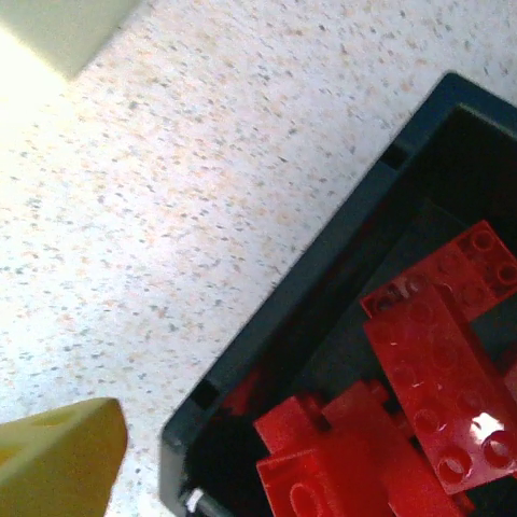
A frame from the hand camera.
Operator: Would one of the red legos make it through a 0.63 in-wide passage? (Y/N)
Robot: N
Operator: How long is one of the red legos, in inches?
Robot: 2.4
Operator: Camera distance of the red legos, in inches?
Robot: 5.5
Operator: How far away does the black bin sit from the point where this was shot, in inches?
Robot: 4.9
